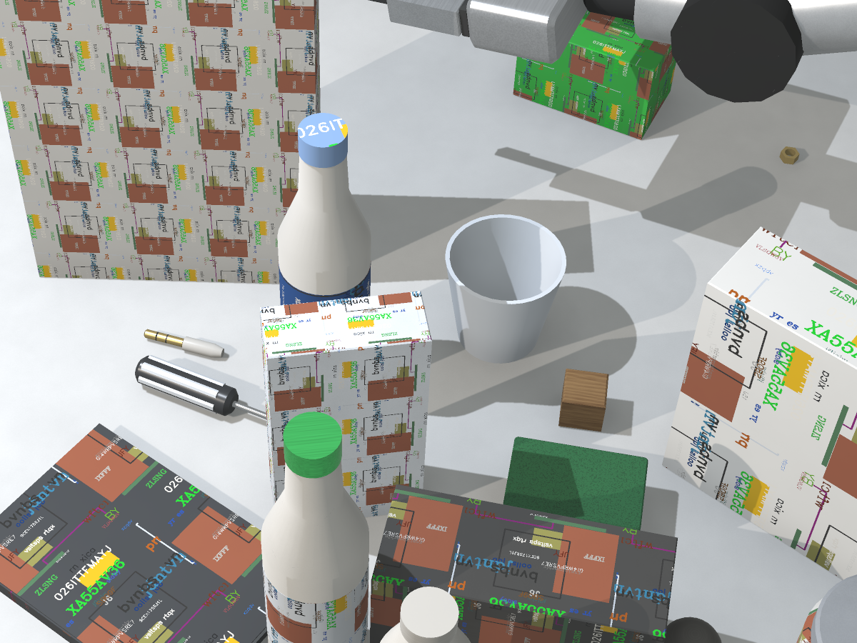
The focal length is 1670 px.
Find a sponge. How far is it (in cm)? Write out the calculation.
Pixel: (577, 482)
Edge pixels: (509, 470), (644, 494)
Span in the image = sqrt((644 - 509)^2 + (494 - 470)^2) = 137 px
Physical span ≈ 8.8 cm
Depth = focal length * physical span / span in the image = 1670 * 8.8 / 137 = 107.3 cm
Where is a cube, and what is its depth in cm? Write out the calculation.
Pixel: (583, 400)
Edge pixels: (580, 428), (587, 371)
Span in the image = sqrt((587 - 580)^2 + (428 - 371)^2) = 57 px
Physical span ≈ 3.9 cm
Depth = focal length * physical span / span in the image = 1670 * 3.9 / 57 = 114.3 cm
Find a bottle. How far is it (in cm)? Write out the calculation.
Pixel: (315, 543)
Edge pixels: (262, 527), (368, 527)
Span in the image = 368 - 262 = 106 px
Physical span ≈ 5.8 cm
Depth = focal length * physical span / span in the image = 1670 * 5.8 / 106 = 91.4 cm
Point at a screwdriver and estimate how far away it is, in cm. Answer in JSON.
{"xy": [190, 386], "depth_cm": 113.4}
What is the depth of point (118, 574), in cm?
104.6
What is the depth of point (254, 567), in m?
1.053
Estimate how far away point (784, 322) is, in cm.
96.9
